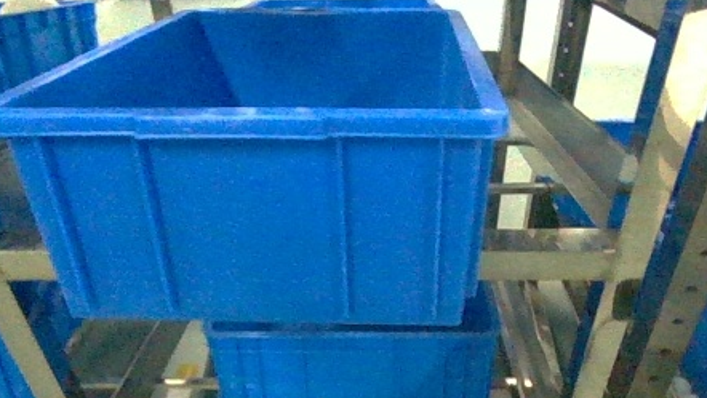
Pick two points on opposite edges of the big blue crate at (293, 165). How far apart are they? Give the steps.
Real size ≈ 32.3 cm
Opposite edges: (17, 163), (488, 167)
Apparent size = √((488 − 17)² + (167 − 163)²) = 471 px
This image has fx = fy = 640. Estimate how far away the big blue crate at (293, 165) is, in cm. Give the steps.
Depth = focal length × real size ÷ apparent size = 640 × 32.3 ÷ 471 = 43.9 cm
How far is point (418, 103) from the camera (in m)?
0.811
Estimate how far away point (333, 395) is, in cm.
95.8
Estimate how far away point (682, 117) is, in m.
0.543
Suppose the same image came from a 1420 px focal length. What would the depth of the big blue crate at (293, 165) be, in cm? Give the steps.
Depth = focal length × real size ÷ apparent size = 1420 × 32.3 ÷ 471 = 97.4 cm
